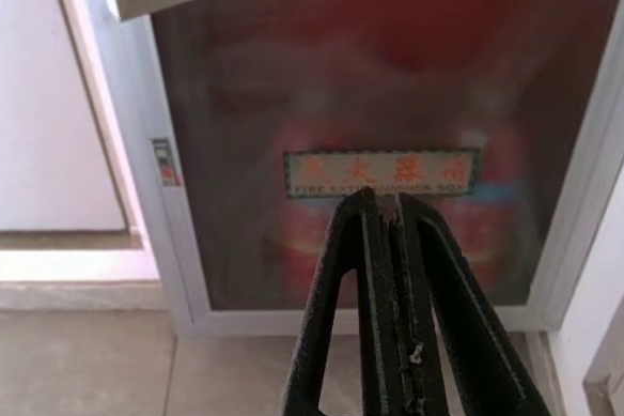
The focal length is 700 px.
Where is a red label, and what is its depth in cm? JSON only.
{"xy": [380, 171], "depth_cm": 102.2}
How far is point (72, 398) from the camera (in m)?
1.38
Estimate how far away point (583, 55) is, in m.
0.88
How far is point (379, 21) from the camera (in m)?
0.85
